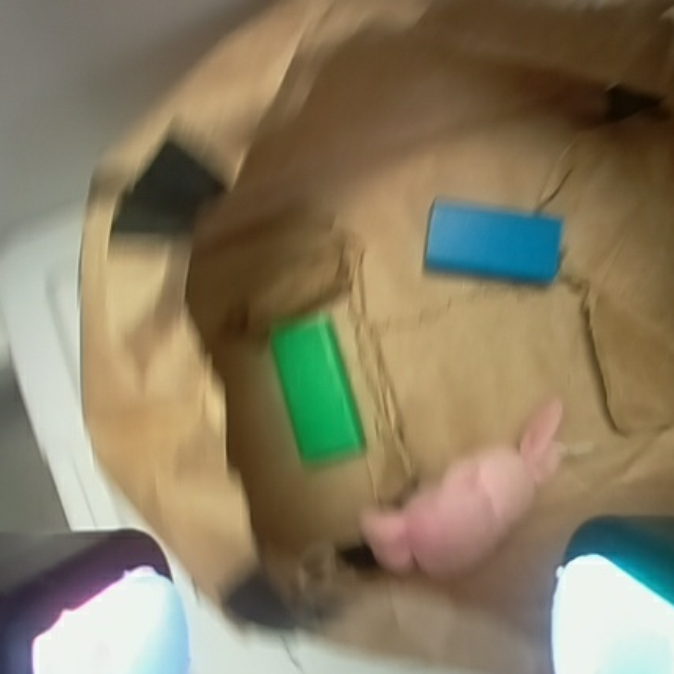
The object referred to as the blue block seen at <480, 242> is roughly 6 centimetres long.
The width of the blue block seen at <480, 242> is 3 centimetres.
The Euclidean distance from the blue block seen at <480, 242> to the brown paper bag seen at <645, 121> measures 10 centimetres.
